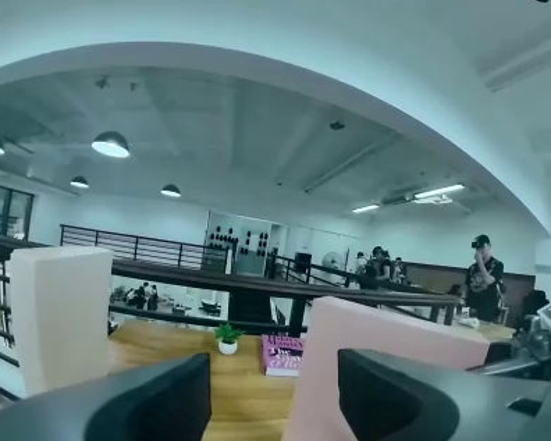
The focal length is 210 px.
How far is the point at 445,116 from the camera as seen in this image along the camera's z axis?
4.281ft

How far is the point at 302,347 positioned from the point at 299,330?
0.878ft

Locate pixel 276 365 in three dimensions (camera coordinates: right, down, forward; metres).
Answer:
(0.004, 0.442, 0.552)

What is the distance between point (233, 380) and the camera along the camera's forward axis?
18.82 inches

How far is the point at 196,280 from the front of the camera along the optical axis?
34.20 inches

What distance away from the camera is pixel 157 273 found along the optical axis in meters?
0.836

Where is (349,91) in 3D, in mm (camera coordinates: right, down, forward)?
(433, -771, 1133)

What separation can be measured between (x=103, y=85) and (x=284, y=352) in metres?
3.408

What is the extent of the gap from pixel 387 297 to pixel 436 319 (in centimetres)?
77.0

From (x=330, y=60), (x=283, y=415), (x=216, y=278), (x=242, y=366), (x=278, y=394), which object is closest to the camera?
(x=283, y=415)

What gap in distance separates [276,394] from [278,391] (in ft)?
0.049

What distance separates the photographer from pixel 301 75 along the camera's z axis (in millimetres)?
1095

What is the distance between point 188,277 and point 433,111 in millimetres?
1895

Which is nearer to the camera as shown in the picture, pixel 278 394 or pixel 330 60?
pixel 278 394

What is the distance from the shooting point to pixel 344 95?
3.864 feet

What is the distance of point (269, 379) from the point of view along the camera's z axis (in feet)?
1.679

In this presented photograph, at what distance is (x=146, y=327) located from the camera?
669 mm

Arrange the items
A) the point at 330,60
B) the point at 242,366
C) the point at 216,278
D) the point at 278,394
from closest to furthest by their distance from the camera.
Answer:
the point at 278,394 < the point at 242,366 < the point at 216,278 < the point at 330,60

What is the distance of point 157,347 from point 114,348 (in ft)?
0.457

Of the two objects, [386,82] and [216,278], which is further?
[386,82]

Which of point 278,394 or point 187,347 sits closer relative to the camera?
point 278,394

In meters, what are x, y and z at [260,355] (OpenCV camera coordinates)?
(-0.051, 0.473, 0.645)

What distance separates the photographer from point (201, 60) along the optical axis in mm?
1030
